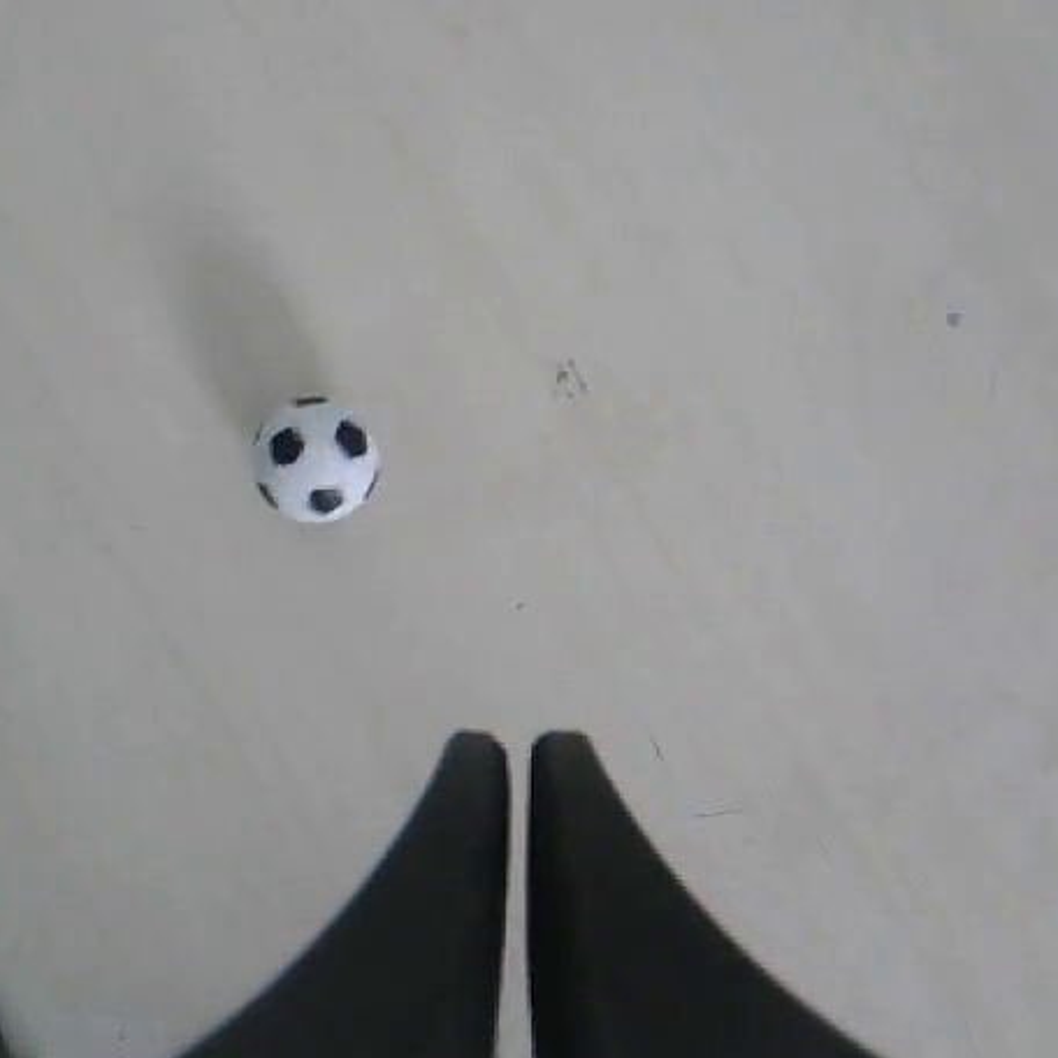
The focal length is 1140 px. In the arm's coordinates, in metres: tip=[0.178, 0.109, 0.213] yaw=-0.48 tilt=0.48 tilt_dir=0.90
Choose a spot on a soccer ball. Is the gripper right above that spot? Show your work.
Soccer ball: at (314, 451)
Where the gripper would land: (443, 699)
Offset right in the image ≈ -0.041 m
Offset up in the image ≈ 0.071 m
Image right, in the arm's axes = (cos(yaw), sin(yaw)) = (cos(-0.48), sin(-0.48)) = (0.887, -0.462)
Image up, in the arm's axes = (-sin(yaw), cos(yaw)) = (0.462, 0.887)
Move = offset right × image right + offset up × image up = -0.041 × (0.887, -0.462) + 0.071 × (0.462, 0.887) = (-0.004, 0.082) m
Goal = tip + move = (0.178, 0.109) + (-0.004, 0.082) = (0.174, 0.191) m
Distance to move = √((-0.004)² + 0.082²) = 0.082 m
Lined up (within 0.02 m)? 0.082 ≥ 0.02, so no
